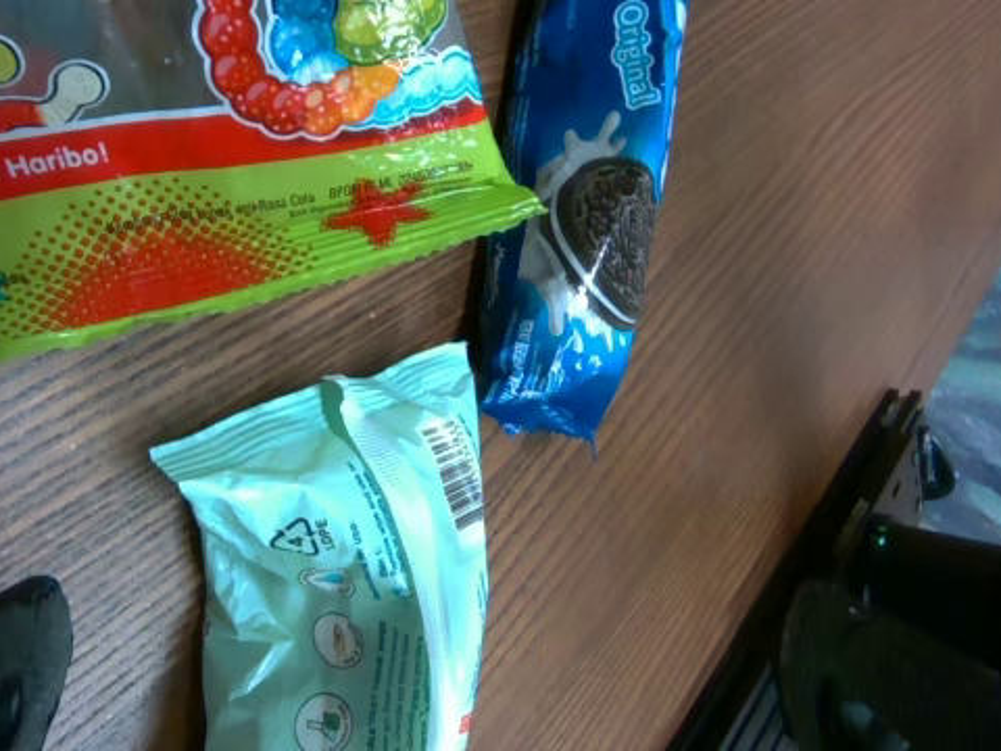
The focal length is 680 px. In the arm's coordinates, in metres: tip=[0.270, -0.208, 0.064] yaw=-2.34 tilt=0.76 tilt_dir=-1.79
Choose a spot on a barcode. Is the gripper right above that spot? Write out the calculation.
Barcode: pixel (445, 437)
Spot straight below the gripper: (272, 541)
Offset right in the image ≈ 0.046 m
Offset up in the image ≈ 0.015 m
Image right, in the arm's axes = (cos(yaw), sin(yaw)) = (cos(-2.34), sin(-2.34)) = (-0.696, -0.718)
Image up, in the arm's axes = (-sin(yaw), cos(yaw)) = (0.718, -0.696)
Move = offset right × image right + offset up × image up = 0.046 × (-0.696, -0.718) + 0.015 × (0.718, -0.696) = (-0.021, -0.043) m
New position = tip + move = (0.270, -0.208) + (-0.021, -0.043) = (0.249, -0.251) m
Length of the move = √((-0.021)² + (-0.043)²) = 0.048 m
Lined up (within 0.02 m)? 0.048 ≥ 0.02, so no
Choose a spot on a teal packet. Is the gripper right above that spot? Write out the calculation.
Teal packet: pixel (328, 482)
Spot straight below the gripper: (272, 541)
Offset right in the image ≈ 0.010 m
Offset up in the image ≈ 0.011 m
Image right, in the arm's axes = (cos(yaw), sin(yaw)) = (cos(-2.34), sin(-2.34)) = (-0.696, -0.718)
Image up, in the arm's axes = (-sin(yaw), cos(yaw)) = (0.718, -0.696)
Move = offset right × image right + offset up × image up = 0.010 × (-0.696, -0.718) + 0.011 × (0.718, -0.696) = (0.001, -0.015) m
New position = tip + move = (0.270, -0.208) + (0.001, -0.015) = (0.271, -0.223) m
Length of the move = √(0.001² + (-0.015)²) = 0.015 m
Lined up (within 0.02 m)? 0.015 < 0.02, so yes
